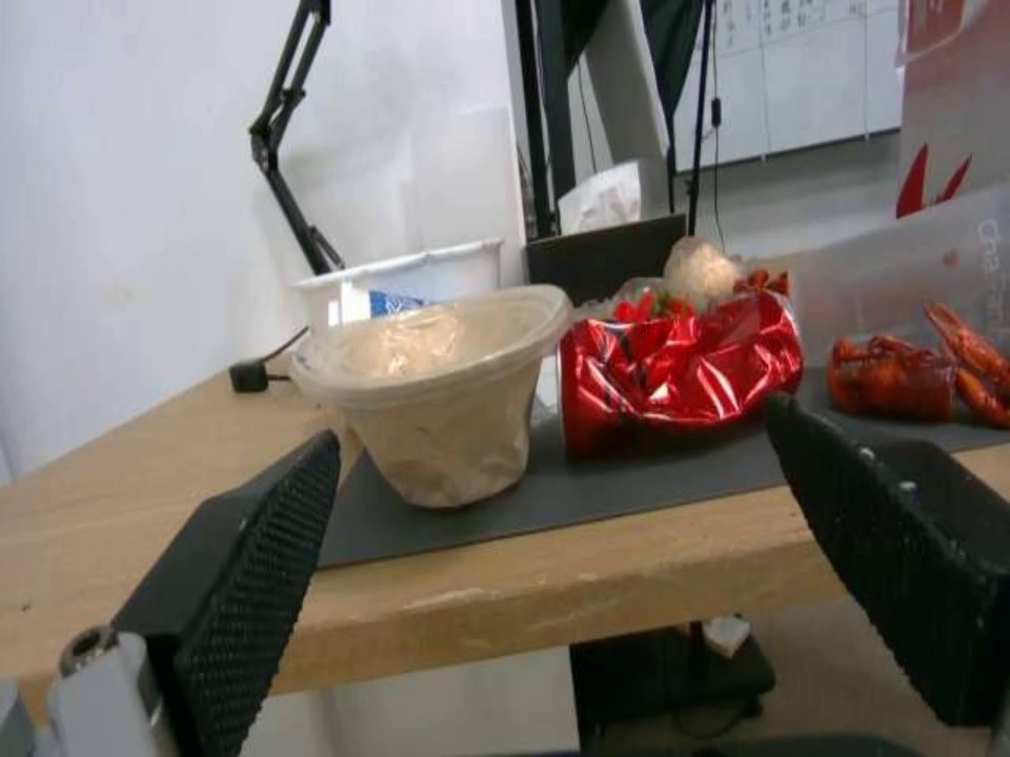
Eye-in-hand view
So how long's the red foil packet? 4.8 inches
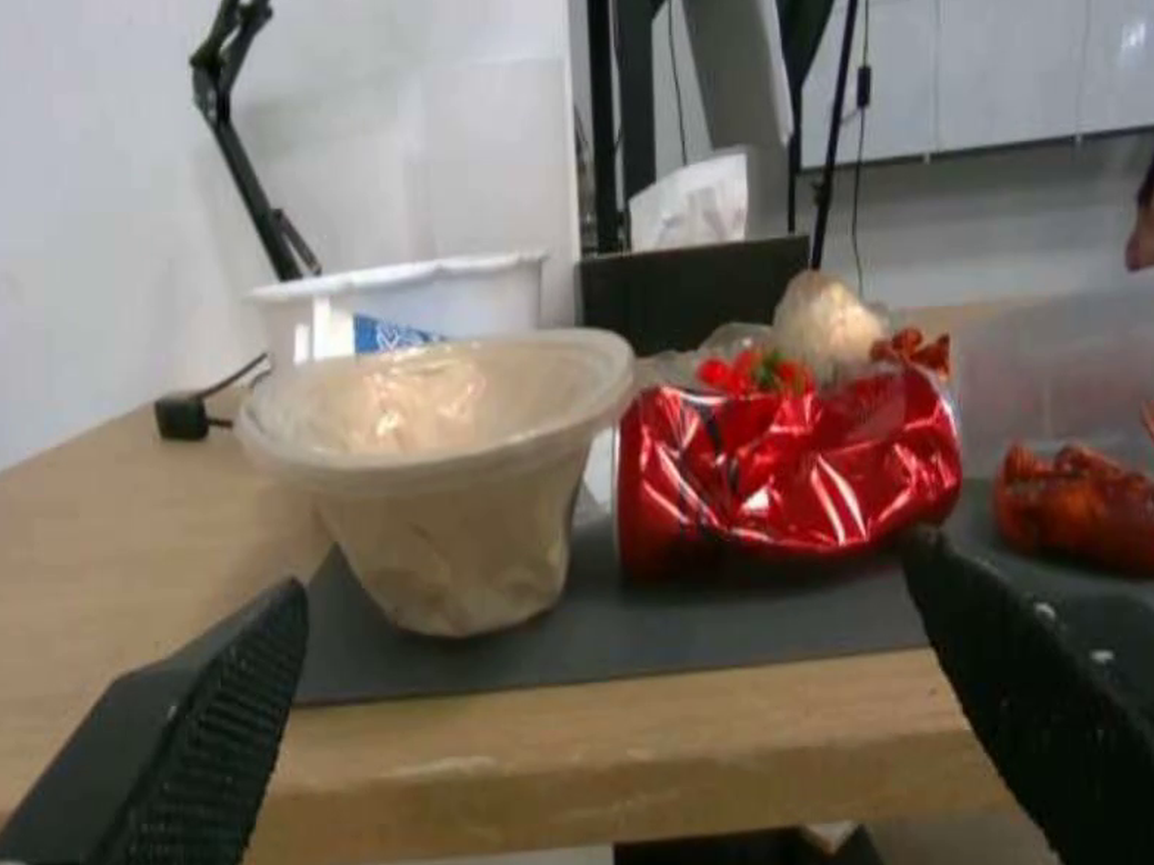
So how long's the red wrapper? 4.8 inches
